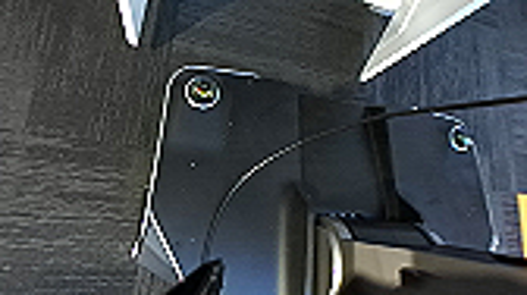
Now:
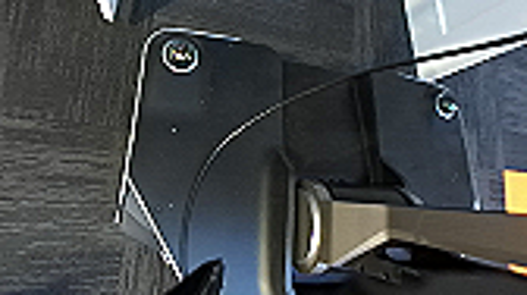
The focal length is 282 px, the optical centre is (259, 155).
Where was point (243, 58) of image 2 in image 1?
[261, 93]
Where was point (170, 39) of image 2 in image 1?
[193, 77]
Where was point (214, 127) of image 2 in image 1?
[233, 162]
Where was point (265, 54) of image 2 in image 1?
[282, 90]
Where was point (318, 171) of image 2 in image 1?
[334, 204]
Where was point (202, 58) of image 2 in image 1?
[223, 95]
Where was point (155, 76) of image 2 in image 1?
[177, 113]
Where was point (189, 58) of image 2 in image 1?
[211, 95]
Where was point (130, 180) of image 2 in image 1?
[152, 214]
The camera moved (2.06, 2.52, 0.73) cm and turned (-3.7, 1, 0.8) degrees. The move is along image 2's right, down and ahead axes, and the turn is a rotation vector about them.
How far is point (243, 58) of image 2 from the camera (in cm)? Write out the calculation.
Same point in image 1: (261, 93)
Lens distortion: small
Without the rotation = (261, 93) rotated by (3.7, -1, -0.8) degrees = (255, 74)
Disparity in y = 74 − 58 = 16 px
Pixels from centre = 74 − 155 = -81 px
Depth = (focal length × move down − pixels from centre × move ahead) / disparity = (282 × 2.52 − (-81) × 0.73) / 16 = (710.64 − (-59.13)) / 16 = 769.77 / 16 = 48.1 cm
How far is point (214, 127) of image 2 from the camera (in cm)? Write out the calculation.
Same point in image 1: (233, 162)
Lens distortion: small
Without the rotation = (233, 162) rotated by (3.7, -1, -0.8) degrees = (228, 144)
Disparity in y = 144 − 127 = 17 px
Pixels from centre = 144 − 155 = -11 px
Depth = (focal length × move down − pixels from centre × move ahead) / disparity = (282 × 2.52 − (-11) × 0.73) / 17 = (710.64 − (-8.03)) / 17 = 718.67 / 17 = 42.3 cm
